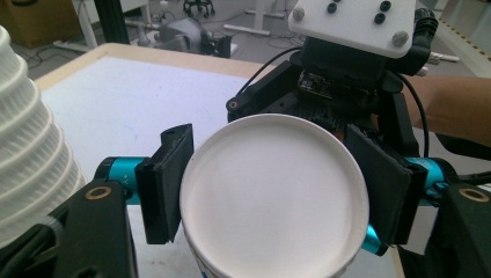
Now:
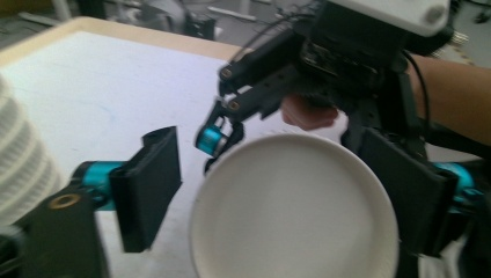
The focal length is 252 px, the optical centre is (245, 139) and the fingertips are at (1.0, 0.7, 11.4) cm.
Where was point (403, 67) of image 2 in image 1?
[399, 87]
